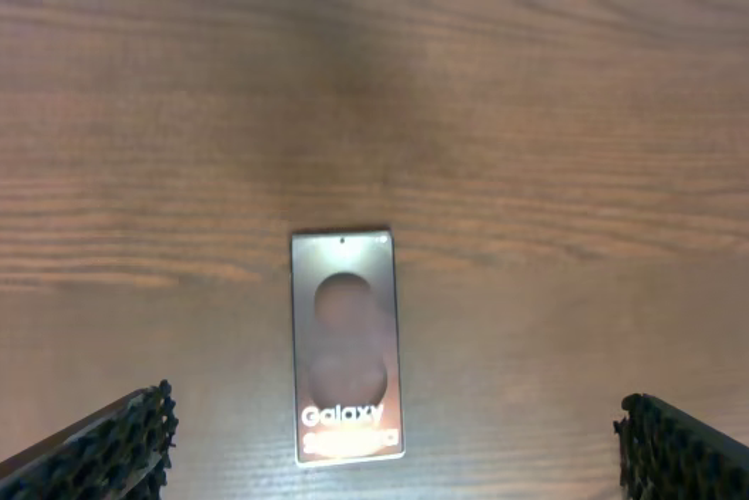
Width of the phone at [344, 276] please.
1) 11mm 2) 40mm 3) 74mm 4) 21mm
3
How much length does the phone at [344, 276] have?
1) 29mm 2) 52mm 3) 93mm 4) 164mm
4
